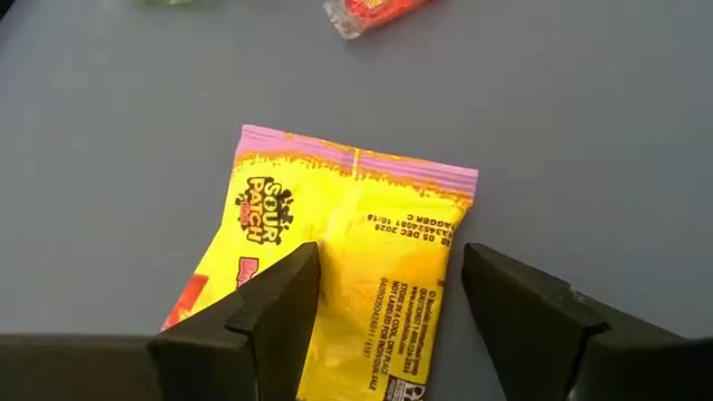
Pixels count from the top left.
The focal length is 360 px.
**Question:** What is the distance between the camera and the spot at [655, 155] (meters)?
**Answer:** 0.104

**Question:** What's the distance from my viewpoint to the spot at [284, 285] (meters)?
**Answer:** 0.076

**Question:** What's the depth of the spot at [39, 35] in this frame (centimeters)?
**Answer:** 19.1

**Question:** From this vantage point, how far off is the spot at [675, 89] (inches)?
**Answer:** 4.3

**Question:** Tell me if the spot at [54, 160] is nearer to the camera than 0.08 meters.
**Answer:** no

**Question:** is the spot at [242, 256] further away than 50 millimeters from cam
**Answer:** yes

